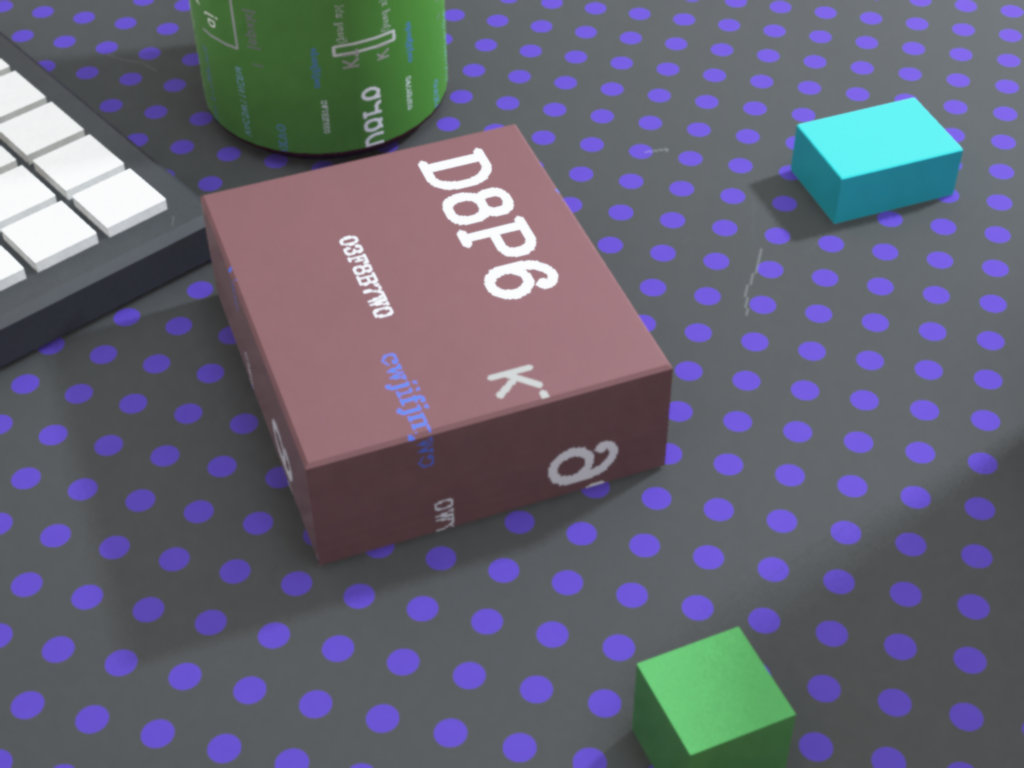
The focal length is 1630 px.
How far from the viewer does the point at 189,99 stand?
0.45 metres

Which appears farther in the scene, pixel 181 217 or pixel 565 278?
pixel 181 217

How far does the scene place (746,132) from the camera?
0.43 m

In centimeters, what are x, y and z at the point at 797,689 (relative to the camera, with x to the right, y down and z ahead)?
(5.4, 5.8, 30.7)

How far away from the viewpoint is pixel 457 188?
1.210 ft

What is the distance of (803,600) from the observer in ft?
1.06

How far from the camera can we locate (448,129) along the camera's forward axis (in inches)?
17.17

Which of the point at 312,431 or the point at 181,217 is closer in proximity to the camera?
the point at 312,431

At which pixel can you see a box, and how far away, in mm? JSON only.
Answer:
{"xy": [433, 340], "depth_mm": 333}

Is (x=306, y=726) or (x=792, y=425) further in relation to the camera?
(x=792, y=425)

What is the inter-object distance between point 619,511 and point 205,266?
0.413 ft

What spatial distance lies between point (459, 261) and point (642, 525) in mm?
69

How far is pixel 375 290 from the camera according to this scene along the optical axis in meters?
0.34

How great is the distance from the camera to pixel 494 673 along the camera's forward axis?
31.1 cm

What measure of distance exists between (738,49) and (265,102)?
13.8 cm

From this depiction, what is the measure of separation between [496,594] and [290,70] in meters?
0.15

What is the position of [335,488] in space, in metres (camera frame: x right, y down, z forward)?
(-0.034, 0.020, 0.315)

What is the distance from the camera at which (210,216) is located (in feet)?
1.19
